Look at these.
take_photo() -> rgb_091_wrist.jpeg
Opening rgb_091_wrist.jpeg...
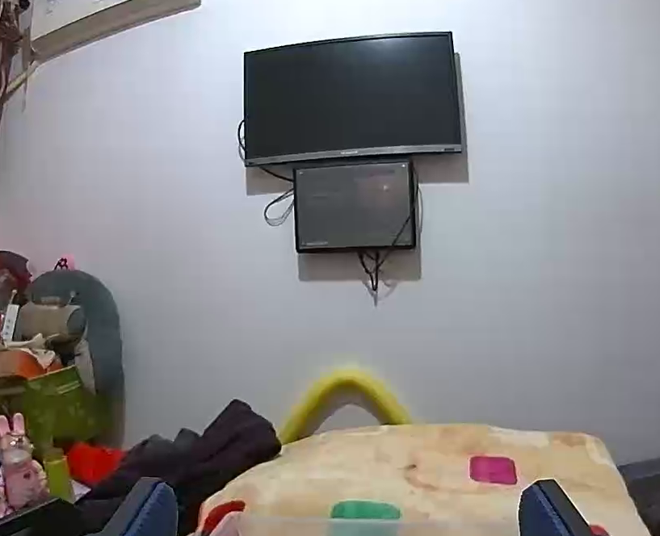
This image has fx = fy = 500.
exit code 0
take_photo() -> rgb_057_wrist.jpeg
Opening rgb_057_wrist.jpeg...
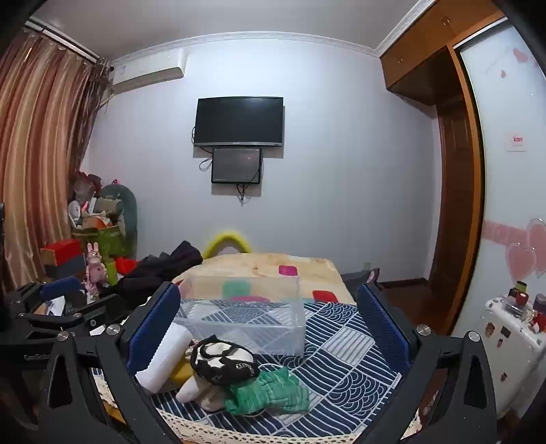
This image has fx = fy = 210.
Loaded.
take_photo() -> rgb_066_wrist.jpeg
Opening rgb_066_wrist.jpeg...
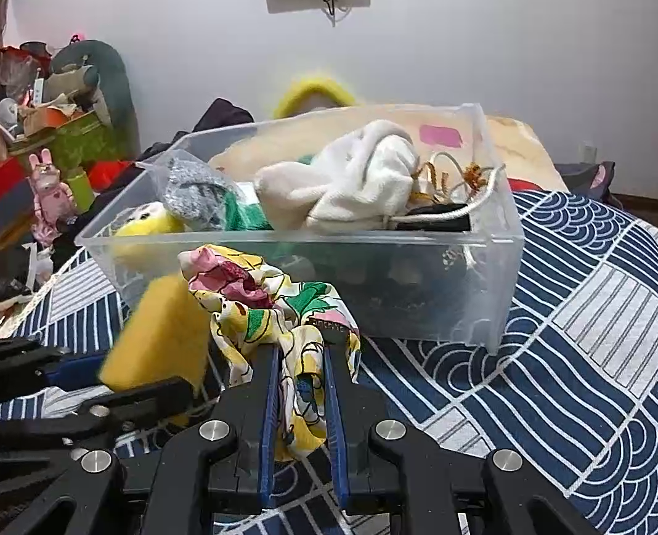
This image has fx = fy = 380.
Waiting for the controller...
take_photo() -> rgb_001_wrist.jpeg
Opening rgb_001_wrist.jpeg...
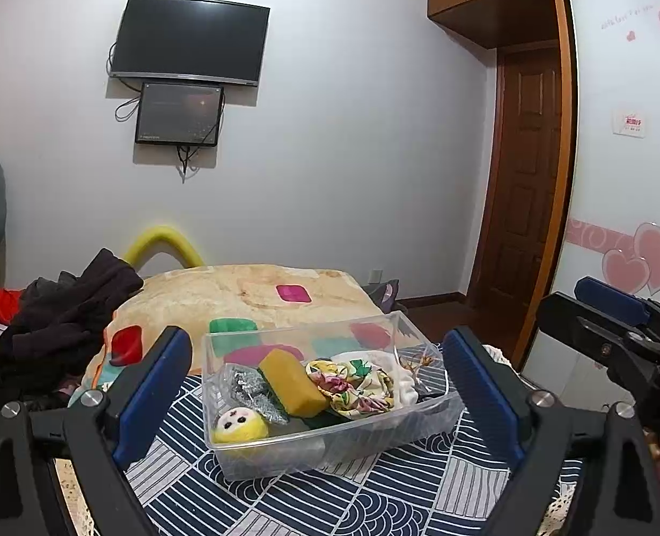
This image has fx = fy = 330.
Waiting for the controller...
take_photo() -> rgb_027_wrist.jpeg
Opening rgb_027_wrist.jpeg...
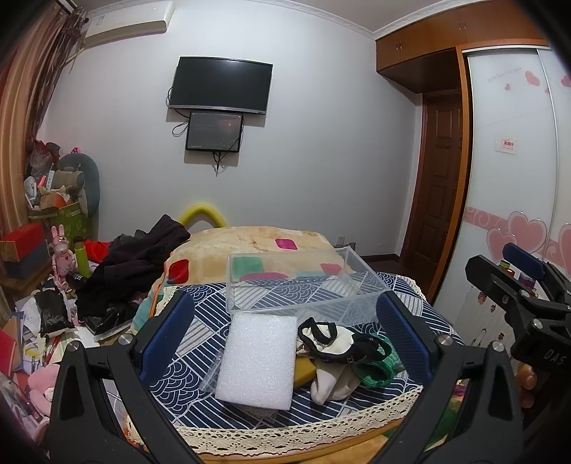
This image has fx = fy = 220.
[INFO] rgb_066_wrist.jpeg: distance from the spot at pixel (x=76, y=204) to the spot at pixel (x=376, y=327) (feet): 4
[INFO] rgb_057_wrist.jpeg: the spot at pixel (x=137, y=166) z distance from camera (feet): 5
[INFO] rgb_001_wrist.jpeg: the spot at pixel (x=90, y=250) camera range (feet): 4
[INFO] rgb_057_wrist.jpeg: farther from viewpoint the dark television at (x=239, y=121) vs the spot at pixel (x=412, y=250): spot at pixel (x=412, y=250)
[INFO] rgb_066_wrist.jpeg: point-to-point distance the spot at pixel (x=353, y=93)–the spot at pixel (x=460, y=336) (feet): 5
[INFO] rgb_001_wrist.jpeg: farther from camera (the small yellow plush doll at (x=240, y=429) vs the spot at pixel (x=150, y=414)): small yellow plush doll at (x=240, y=429)
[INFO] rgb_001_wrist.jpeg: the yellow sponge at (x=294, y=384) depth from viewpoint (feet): 1
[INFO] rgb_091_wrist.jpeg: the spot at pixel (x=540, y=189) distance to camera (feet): 5
